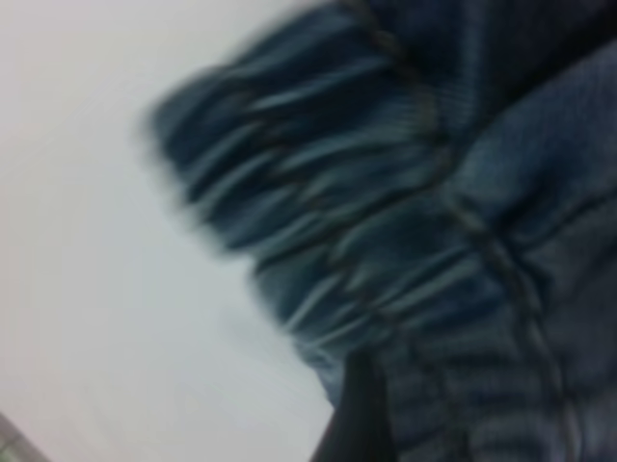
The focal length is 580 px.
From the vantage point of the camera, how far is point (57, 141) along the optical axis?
11.98 inches

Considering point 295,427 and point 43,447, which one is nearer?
point 295,427

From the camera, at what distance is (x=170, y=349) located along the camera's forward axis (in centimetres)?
35.8

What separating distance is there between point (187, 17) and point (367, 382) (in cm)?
17.1

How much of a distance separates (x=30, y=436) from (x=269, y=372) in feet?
1.369

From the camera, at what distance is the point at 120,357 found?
399mm

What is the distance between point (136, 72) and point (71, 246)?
13.9 cm

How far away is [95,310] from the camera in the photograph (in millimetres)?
379

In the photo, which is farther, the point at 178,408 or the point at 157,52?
the point at 178,408

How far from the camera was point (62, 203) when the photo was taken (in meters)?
0.330

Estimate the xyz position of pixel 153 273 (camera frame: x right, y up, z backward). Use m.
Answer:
(-0.082, -0.021, -0.322)

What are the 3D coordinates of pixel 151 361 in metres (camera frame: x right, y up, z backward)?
(-0.098, -0.081, -0.379)

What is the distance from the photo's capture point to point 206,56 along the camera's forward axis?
0.230 m

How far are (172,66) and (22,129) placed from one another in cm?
12.0

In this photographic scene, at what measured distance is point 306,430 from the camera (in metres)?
0.328

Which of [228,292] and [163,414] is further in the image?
[163,414]

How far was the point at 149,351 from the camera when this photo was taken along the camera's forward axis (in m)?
0.373

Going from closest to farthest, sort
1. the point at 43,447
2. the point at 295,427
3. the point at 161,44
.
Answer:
the point at 161,44
the point at 295,427
the point at 43,447

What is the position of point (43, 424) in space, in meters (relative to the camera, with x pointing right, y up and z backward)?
(-0.249, -0.182, -0.567)

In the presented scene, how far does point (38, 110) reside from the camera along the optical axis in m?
0.299

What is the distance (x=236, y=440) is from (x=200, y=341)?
84 mm

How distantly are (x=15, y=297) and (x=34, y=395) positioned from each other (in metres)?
0.144

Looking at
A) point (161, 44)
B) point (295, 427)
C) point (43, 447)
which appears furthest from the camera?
point (43, 447)
